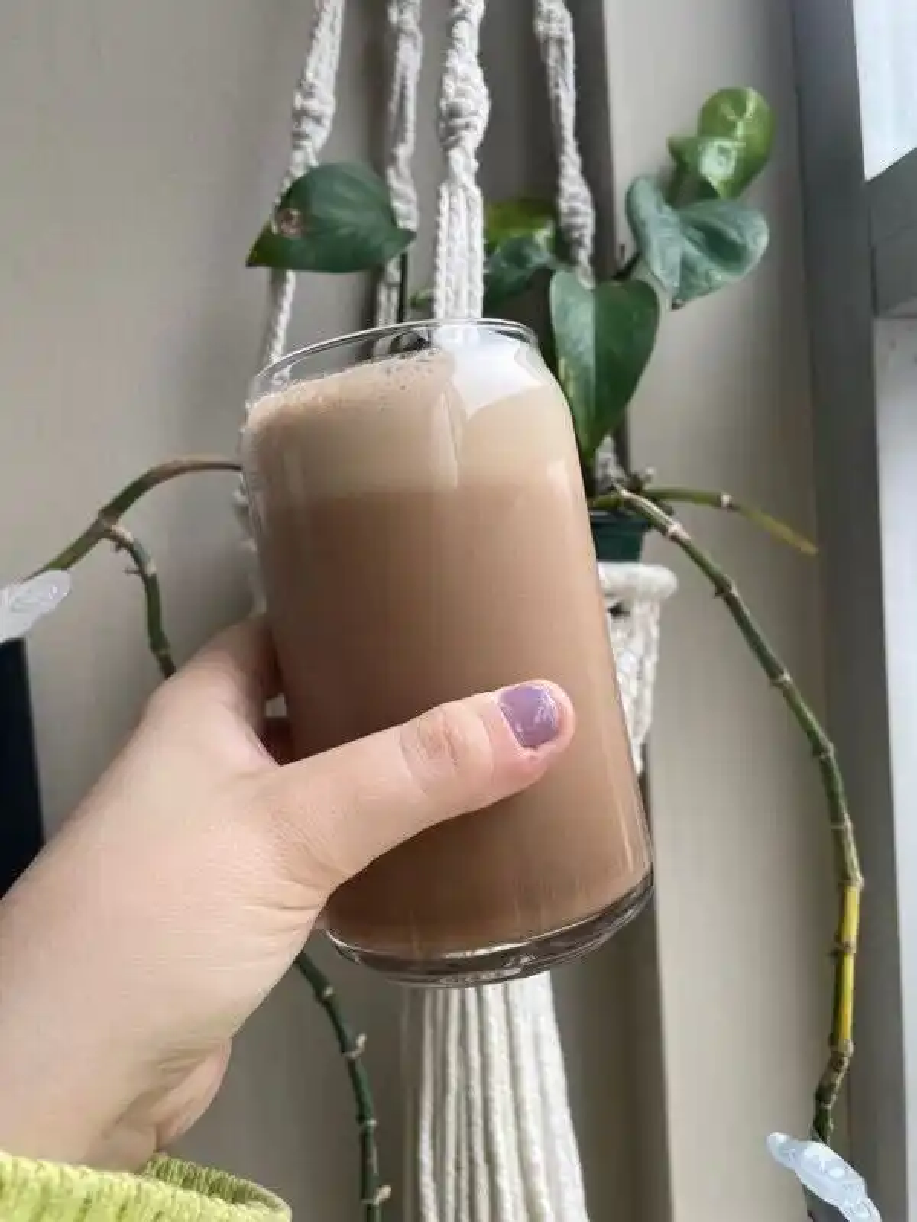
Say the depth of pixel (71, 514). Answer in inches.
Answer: about 19.7 in
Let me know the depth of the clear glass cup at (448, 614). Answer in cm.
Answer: about 36.3 cm
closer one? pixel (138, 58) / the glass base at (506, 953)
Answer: the glass base at (506, 953)
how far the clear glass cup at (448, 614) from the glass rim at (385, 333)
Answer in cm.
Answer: about 5.8 cm
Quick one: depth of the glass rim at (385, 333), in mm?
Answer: about 369 mm
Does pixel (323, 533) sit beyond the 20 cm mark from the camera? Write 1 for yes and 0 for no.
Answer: 1
